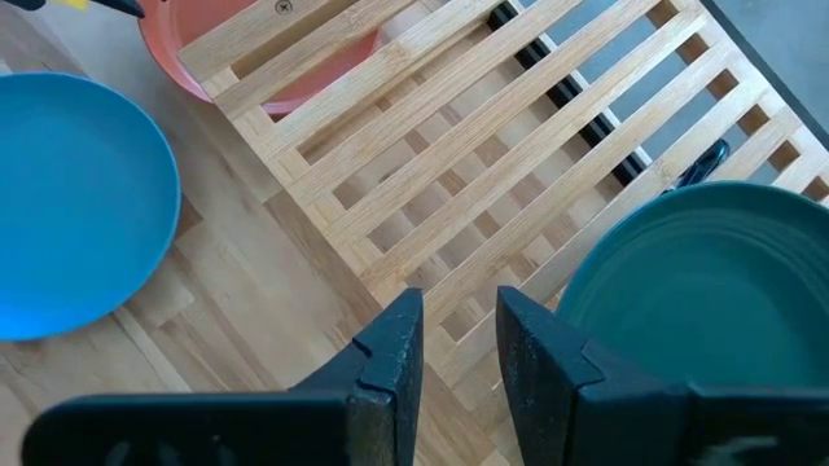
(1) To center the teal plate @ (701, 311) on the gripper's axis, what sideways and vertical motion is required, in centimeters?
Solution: 12.1 cm to the right / 4.7 cm down
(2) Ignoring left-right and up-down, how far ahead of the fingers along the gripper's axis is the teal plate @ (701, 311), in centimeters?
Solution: 7.5 cm
